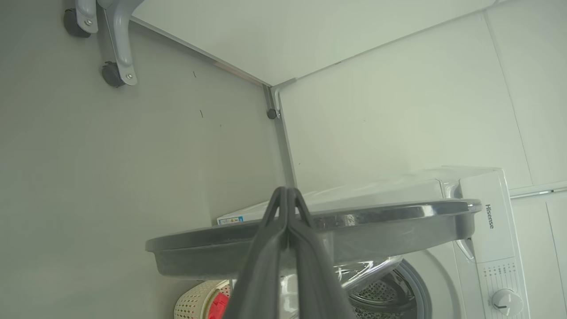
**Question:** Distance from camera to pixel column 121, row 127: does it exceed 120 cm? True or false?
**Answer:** False

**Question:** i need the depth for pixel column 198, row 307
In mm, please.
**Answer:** 522 mm

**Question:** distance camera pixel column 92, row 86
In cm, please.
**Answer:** 52.6 cm

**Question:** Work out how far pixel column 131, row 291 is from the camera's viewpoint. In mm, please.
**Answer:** 482 mm

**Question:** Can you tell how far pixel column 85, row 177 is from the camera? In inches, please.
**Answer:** 18.2 in

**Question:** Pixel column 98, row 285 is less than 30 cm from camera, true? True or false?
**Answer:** False

